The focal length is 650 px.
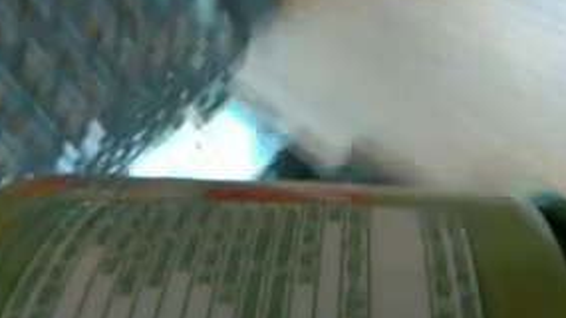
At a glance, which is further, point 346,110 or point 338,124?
point 338,124

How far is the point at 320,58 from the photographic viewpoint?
0.479 meters

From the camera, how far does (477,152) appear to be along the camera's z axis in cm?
36.8

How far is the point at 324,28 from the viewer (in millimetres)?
433

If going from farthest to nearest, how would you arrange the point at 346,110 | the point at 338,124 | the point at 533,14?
the point at 338,124, the point at 346,110, the point at 533,14

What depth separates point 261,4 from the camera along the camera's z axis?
0.464 metres

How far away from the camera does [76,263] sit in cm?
6.8

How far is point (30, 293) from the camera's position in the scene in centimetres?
6.5

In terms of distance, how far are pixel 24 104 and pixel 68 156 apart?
1.88 inches

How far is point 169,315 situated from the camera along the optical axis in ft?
0.209

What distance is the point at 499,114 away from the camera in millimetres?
319

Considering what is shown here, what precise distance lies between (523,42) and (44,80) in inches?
10.54

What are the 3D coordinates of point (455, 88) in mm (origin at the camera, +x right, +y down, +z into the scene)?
(94, -38, 339)

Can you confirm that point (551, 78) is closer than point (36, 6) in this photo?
Yes

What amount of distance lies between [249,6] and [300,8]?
1.47 inches

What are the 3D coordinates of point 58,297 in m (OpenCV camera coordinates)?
(-0.021, 0.013, 0.065)

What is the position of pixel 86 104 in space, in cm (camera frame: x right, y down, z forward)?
(-11.9, -3.4, 40.9)

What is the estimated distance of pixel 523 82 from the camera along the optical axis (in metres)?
0.283

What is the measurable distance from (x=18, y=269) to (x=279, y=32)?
0.465 metres

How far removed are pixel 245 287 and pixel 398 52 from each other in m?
0.320

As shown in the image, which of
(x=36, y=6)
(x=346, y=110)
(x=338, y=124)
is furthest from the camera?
(x=338, y=124)
